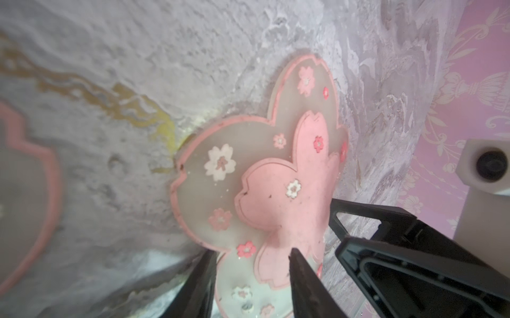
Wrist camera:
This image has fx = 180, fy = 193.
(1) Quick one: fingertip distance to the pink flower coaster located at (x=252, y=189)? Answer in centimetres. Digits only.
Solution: 3.5
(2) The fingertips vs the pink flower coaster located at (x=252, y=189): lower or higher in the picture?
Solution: lower
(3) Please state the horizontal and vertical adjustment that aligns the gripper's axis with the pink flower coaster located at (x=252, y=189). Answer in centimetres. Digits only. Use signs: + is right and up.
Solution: [0.1, 3.2]
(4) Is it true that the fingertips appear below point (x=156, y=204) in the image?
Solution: yes
